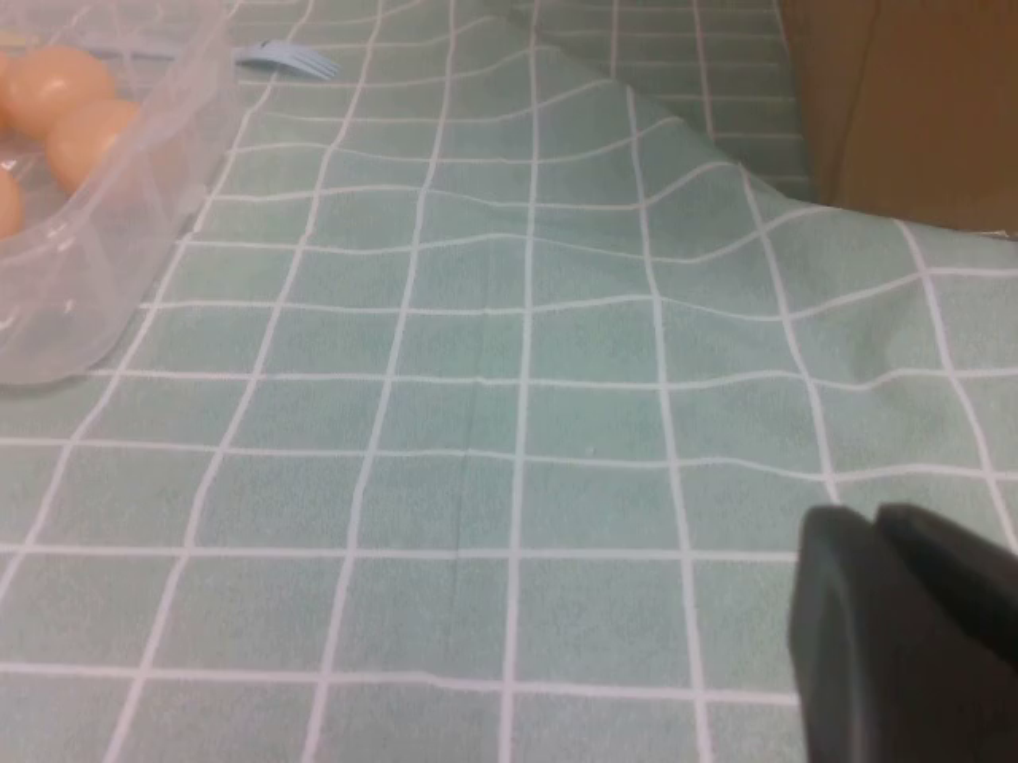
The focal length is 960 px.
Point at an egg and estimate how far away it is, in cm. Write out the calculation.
Pixel: (86, 134)
Endpoints: (53, 173), (113, 99)
Apparent span = sqrt((113 - 53)**2 + (173 - 99)**2) = 95 px
True span ~ 4.1 cm
Depth = focal length * true span / apparent span = 960 * 4.1 / 95 = 41.4 cm
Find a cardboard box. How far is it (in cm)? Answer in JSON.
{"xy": [907, 83], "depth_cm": 33.9}
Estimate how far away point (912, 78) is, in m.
0.338
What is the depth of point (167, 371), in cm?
33.7
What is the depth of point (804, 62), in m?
0.464
